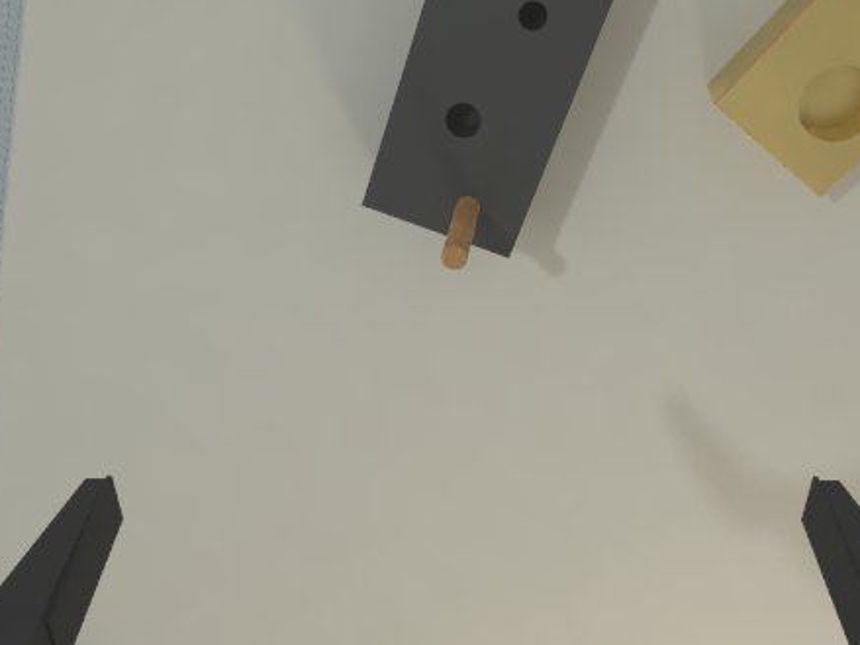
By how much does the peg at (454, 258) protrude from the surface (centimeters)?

4

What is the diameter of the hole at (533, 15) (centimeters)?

1

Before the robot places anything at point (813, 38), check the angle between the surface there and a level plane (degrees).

0

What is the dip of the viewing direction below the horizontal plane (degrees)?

61

